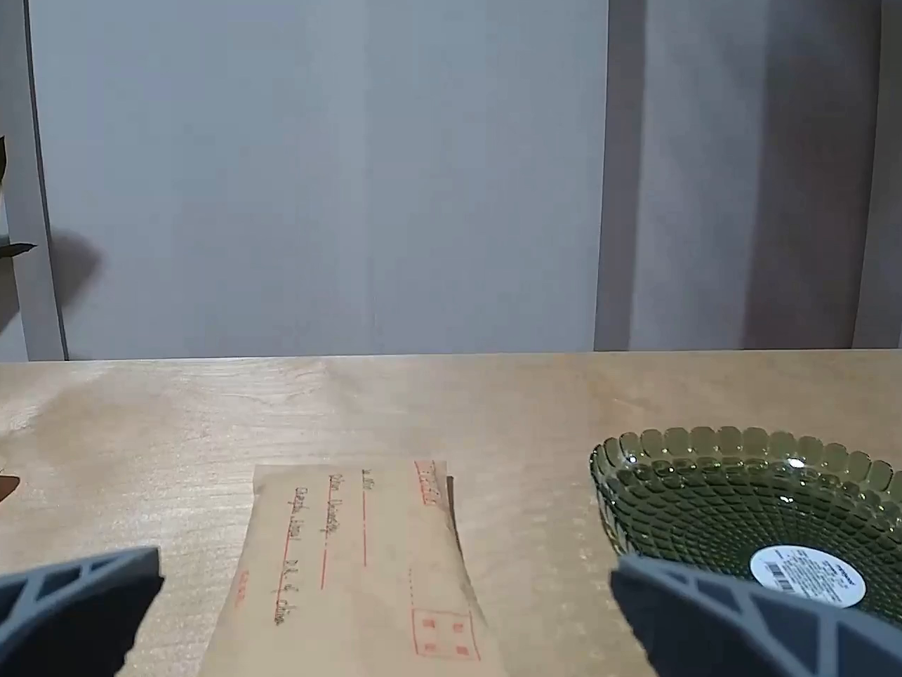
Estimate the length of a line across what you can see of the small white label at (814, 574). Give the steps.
Actual span ≈ 4.6 cm
Endpoints: (752, 556), (865, 590)
Apparent span = √((865 − 752)² + (590 − 556)²) = 118 px
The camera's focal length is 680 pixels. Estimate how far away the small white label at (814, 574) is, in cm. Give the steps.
Depth = focal length × actual span / apparent span = 680 × 4.6 / 118 = 26.5 cm
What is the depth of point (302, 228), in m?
1.609
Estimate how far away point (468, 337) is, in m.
1.534
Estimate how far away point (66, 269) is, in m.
1.634
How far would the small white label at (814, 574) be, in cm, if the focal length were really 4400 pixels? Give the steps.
Depth = focal length × actual span / apparent span = 4400 × 4.6 / 118 = 171.5 cm
